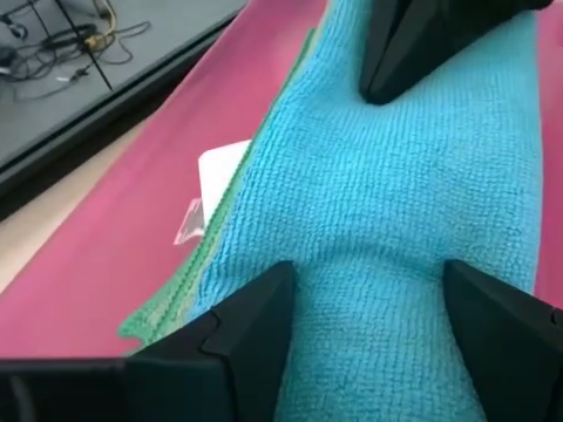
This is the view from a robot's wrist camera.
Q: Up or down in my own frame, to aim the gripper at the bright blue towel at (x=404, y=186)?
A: up
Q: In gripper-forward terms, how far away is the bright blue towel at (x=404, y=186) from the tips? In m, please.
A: 0.017 meters
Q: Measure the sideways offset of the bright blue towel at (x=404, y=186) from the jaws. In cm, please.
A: right: 1.1 centimeters
